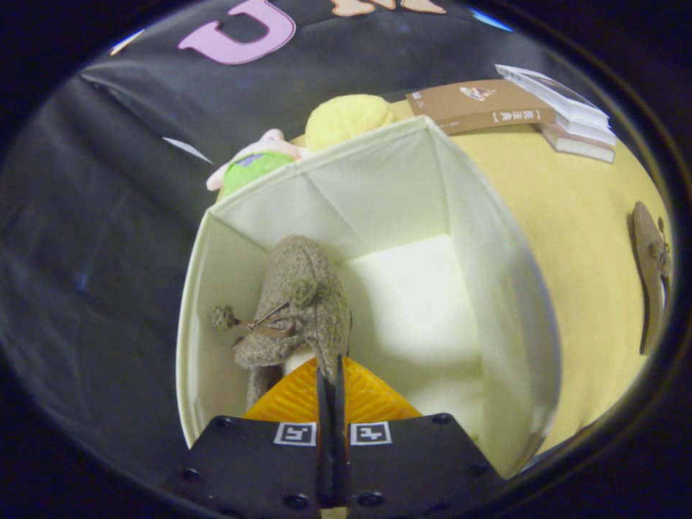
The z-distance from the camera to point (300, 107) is 60.1 cm.
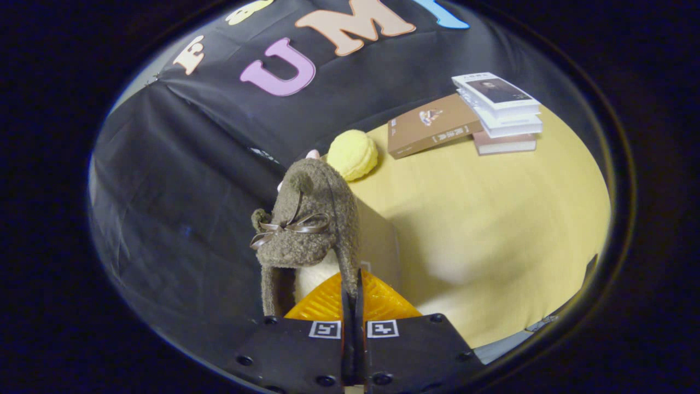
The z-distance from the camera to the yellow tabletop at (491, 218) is 28.6 cm.
